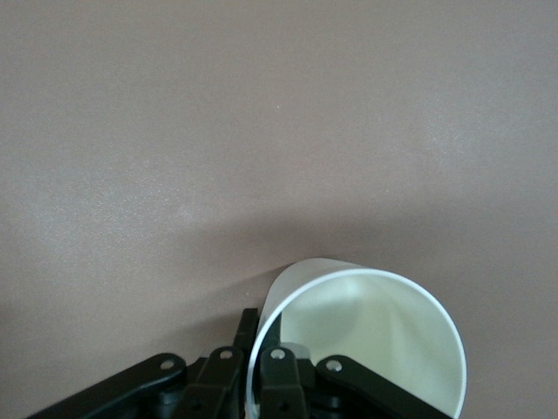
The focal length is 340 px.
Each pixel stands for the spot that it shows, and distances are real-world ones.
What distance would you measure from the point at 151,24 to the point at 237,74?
57mm

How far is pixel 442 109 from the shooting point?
0.21 meters

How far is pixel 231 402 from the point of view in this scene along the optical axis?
0.10 m

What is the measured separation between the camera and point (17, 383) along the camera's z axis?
0.581ft

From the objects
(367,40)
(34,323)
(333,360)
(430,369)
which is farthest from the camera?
(367,40)

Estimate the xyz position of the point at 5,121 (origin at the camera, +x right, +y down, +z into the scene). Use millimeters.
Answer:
(-149, -49, 181)

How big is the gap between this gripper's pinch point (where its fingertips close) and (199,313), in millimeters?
44

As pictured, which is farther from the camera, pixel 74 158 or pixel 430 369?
pixel 74 158

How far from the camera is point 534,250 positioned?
21.5 centimetres

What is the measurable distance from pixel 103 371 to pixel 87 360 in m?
0.01

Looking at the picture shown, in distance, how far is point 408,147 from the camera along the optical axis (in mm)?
208

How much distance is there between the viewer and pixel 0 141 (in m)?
0.18

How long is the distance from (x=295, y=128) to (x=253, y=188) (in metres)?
0.04

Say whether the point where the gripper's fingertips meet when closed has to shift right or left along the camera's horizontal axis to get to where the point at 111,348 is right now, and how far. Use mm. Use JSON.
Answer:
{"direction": "left", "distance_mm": 83}

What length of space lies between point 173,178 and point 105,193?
3.7 centimetres

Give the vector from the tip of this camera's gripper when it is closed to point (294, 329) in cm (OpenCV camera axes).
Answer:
(1.7, 0.4, 2.9)

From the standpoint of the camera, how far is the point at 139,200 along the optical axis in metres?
0.19

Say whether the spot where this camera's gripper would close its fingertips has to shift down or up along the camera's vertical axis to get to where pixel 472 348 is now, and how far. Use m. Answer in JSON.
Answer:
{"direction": "down", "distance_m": 0.022}

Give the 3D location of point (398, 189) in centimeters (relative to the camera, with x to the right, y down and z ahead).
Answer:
(7.1, -1.4, 20.6)

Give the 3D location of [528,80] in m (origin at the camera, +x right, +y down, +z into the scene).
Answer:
(0.162, -0.087, 0.220)

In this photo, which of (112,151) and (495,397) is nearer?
(112,151)

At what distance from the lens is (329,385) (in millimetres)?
105

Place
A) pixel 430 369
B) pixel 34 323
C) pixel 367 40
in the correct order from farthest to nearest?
pixel 367 40
pixel 34 323
pixel 430 369

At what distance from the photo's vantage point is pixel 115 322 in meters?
0.18

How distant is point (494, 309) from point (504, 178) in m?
0.08

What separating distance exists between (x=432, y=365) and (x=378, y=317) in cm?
4.4
